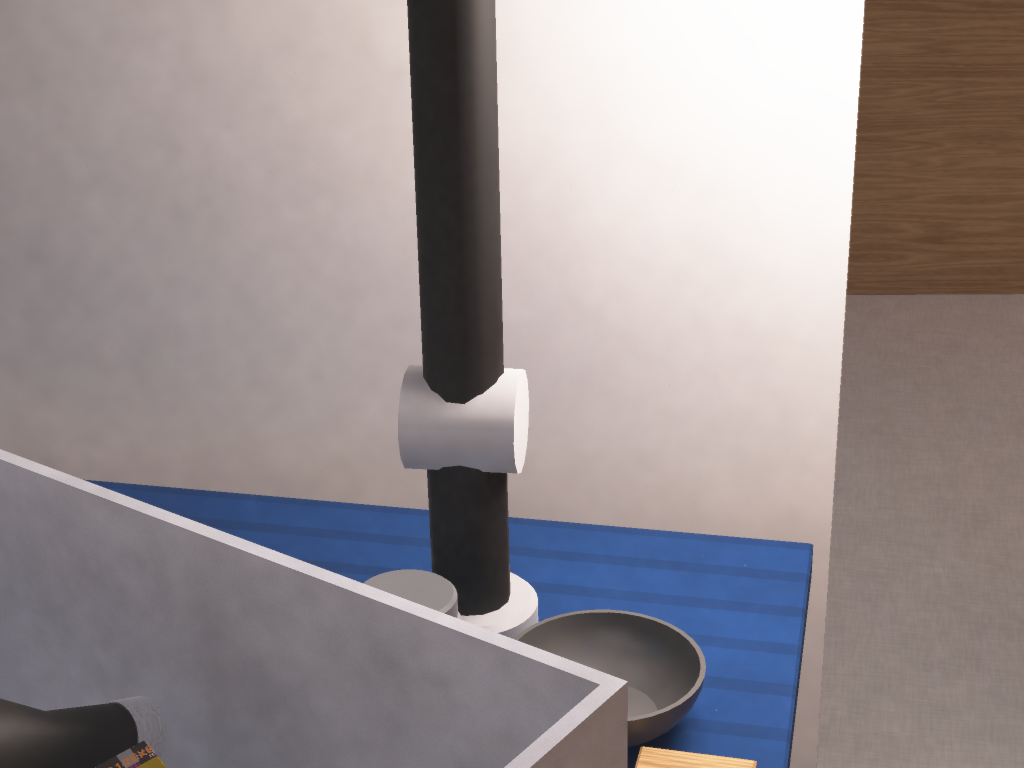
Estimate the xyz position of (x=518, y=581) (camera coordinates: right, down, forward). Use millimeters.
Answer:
(4, 124, 994)

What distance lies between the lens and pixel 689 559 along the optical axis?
1085mm

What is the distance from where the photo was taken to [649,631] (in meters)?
0.945

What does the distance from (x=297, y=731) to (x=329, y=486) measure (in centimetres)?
61.9

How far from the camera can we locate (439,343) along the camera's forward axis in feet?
2.932

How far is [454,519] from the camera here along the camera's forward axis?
93.4 centimetres

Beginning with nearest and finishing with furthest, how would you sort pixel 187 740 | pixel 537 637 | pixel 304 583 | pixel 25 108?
pixel 304 583 < pixel 187 740 < pixel 537 637 < pixel 25 108

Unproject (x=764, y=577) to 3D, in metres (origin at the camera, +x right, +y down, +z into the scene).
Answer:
(0.169, 0.130, 1.060)

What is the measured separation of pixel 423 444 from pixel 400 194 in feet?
1.055

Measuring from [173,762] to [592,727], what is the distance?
0.277 metres

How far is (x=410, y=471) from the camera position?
126.7cm

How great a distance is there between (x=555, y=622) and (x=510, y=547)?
0.165 metres

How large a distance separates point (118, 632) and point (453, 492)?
0.816ft

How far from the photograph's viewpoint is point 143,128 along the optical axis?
1.203 m

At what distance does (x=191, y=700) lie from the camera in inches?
28.21

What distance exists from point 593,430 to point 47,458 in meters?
0.475

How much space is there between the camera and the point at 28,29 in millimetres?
1193

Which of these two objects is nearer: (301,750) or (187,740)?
(301,750)

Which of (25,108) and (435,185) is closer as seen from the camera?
(435,185)

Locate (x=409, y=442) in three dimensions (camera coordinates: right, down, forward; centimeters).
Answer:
(-5.9, 3.4, 90.9)

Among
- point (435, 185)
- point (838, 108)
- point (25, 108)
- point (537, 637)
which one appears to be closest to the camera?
point (435, 185)

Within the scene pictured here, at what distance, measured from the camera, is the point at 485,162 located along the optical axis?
0.859 metres

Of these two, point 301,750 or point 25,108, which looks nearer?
point 301,750
